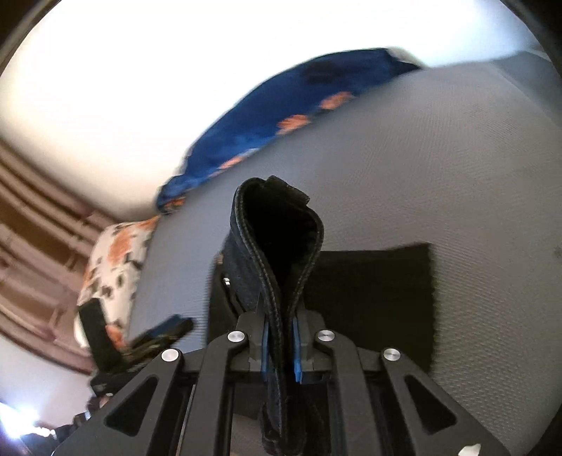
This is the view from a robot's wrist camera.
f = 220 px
the pillow located at (116, 259) distance from viewpoint = 69.6 cm.
the grey mattress located at (438, 158) distance from viewpoint = 19.3 cm.
point (220, 247) distance from viewpoint = 38.9 cm.
point (404, 323) distance from viewpoint = 14.5 cm.
point (425, 147) distance from viewpoint = 21.0 cm.
